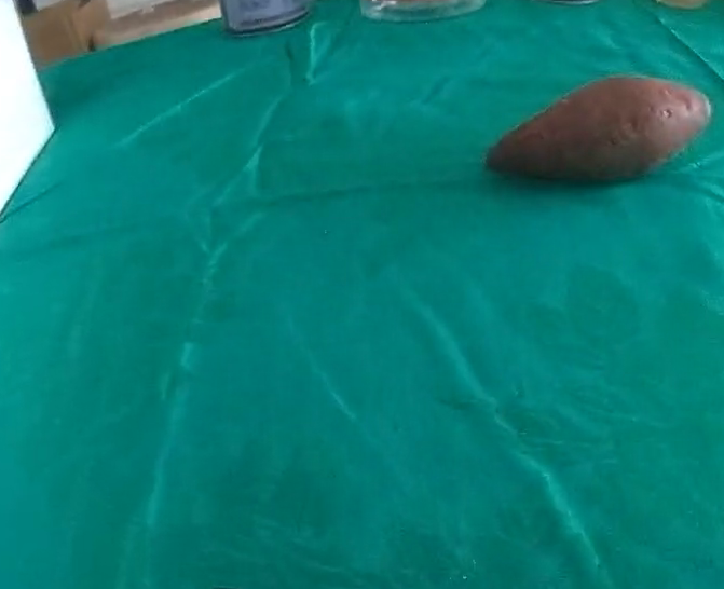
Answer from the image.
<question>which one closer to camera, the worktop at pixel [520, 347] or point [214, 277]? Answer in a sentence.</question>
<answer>The worktop at pixel [520, 347] is in front.</answer>
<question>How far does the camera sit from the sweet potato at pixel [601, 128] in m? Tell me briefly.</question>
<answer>Roughly 0.220 meters from the viewpoint.</answer>
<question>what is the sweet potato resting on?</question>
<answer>the sweet potato is on a wrinkled green cloth.</answer>
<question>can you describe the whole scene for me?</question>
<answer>a reddish-brown sweet potato lies on a creased green cloth, toward the upper right. along the top edge you can see the bottoms of a few containers, including a dark one and a clear one. there's also a plain white object cut off at the left edge, with something brown behind it.</answer>
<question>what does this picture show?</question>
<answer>a sweet potato on a green cloth-covered surface, with a few partly visible containers at the back.</answer>
